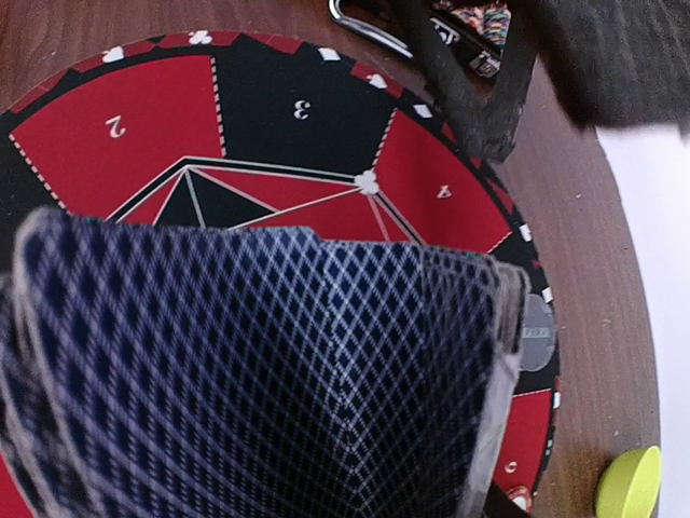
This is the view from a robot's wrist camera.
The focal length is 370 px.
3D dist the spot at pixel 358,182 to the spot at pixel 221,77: 0.11m
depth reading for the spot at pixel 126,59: 0.18m
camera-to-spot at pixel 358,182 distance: 0.23m
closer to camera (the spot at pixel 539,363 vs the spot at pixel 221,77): the spot at pixel 221,77
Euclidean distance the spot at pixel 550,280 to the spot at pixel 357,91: 0.23m
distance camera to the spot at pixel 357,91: 0.24m
